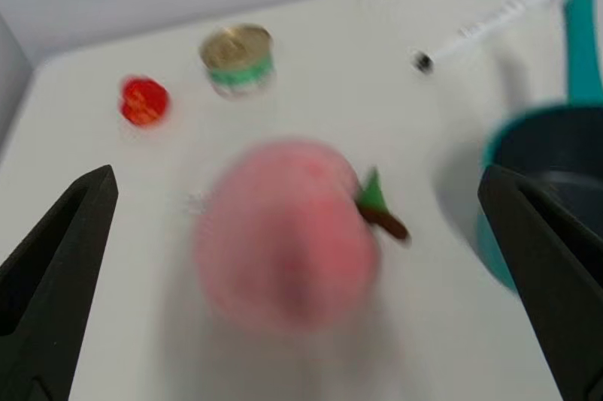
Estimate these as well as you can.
**Question:** Looking at the pink plush peach seen at (x=287, y=230), how wide is it?
1) 3.0 cm 2) 5.2 cm 3) 9.0 cm
**Answer:** 3

**Question:** Hey, how wide's the duck seen at (x=144, y=100)?
1) 7.0 cm 2) 4.2 cm
**Answer:** 2

**Question:** The duck seen at (x=144, y=100) is how far from the pink plush peach seen at (x=287, y=230)?
1) 25.0 cm 2) 46.9 cm 3) 87.7 cm
**Answer:** 1

**Question:** I'd like to know which is nearer the camera: the pink plush peach seen at (x=287, y=230) or the duck seen at (x=144, y=100).
1) the duck 2) the pink plush peach
**Answer:** 2

